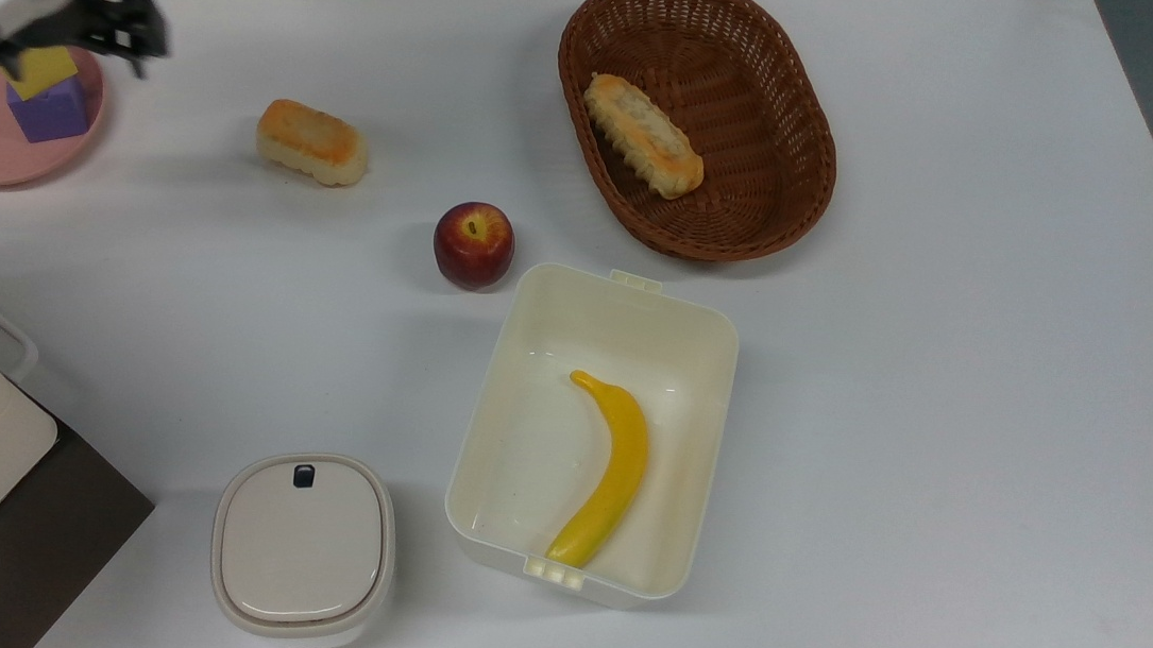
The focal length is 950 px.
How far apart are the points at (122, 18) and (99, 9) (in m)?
0.018
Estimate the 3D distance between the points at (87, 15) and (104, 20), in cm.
2.8
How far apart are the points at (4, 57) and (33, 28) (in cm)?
11.3
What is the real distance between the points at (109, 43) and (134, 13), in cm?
4.1
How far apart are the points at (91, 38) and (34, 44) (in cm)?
5.7
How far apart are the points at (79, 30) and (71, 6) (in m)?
0.028
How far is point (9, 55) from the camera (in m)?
0.685
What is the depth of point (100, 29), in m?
0.672
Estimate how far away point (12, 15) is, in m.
0.562
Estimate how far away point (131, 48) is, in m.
0.708
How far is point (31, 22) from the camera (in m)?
0.599
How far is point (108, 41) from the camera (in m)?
0.691
